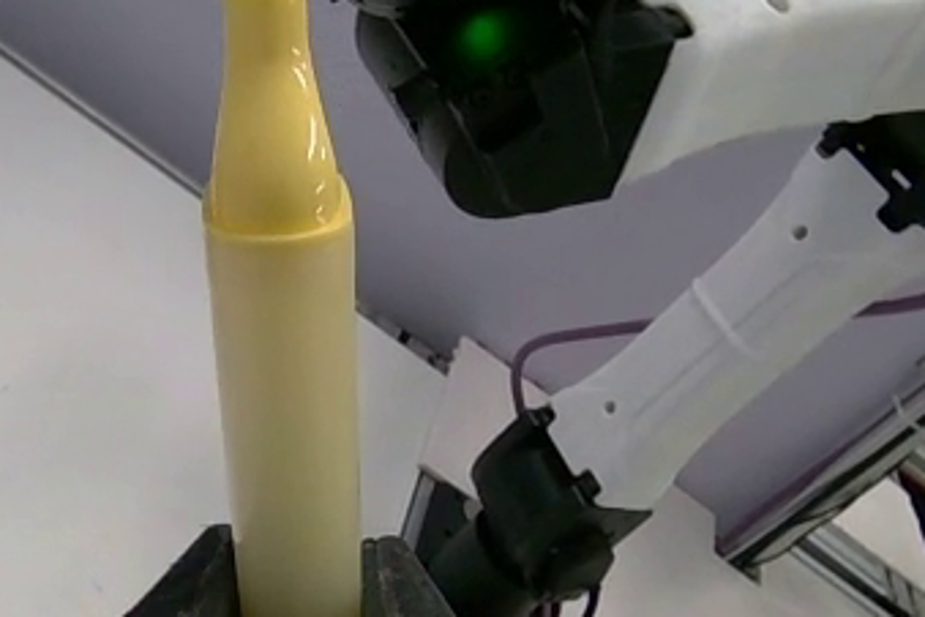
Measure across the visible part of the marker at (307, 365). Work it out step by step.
True span ≈ 1.5 cm
Edge pixels: (218, 369), (357, 364)
Span in the image = √((357 − 218)² + (369 − 364)²) = 139 px
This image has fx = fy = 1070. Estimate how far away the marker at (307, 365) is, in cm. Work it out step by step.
Depth = focal length × true span ÷ span in the image = 1070 × 1.5 ÷ 139 = 11.5 cm
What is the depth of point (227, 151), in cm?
10.2
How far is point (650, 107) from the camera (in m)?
0.30
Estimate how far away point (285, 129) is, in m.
0.10
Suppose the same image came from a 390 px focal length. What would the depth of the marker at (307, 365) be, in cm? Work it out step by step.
Depth = focal length × true span ÷ span in the image = 390 × 1.5 ÷ 139 = 4.2 cm
